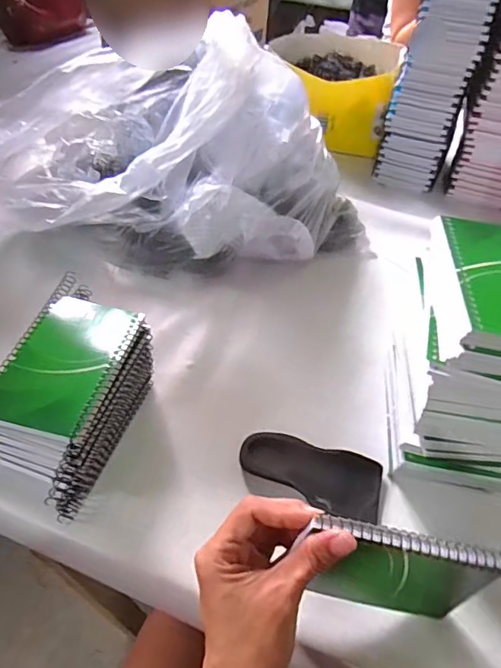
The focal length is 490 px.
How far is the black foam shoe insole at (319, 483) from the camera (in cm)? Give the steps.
Edge pixels: (238, 456), (380, 493)
True span ≈ 12.7 cm
Span in pixels = √((380 − 238)² + (493 − 456)²) = 147 px
Distance from the camera = focal length × true span ÷ span in pixels = 490 × 12.7 ÷ 147 = 42.3 cm
